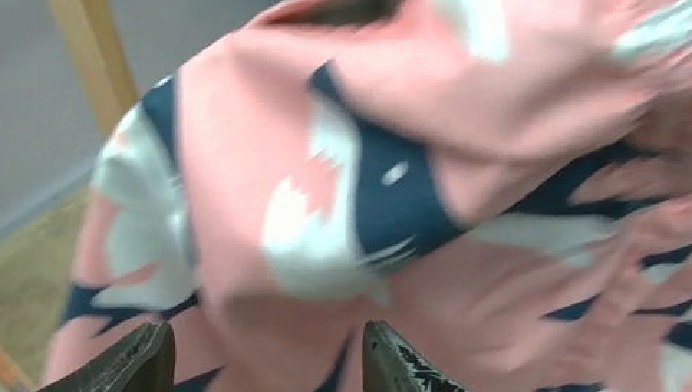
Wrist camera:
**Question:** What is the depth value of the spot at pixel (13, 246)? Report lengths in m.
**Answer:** 0.669

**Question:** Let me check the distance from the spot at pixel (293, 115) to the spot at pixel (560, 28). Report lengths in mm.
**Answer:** 57

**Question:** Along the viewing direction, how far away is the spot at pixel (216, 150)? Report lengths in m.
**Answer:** 0.140

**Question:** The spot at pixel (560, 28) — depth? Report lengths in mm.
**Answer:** 124

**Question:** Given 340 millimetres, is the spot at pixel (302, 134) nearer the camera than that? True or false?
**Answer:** true

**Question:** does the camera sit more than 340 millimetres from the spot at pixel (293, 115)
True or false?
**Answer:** false

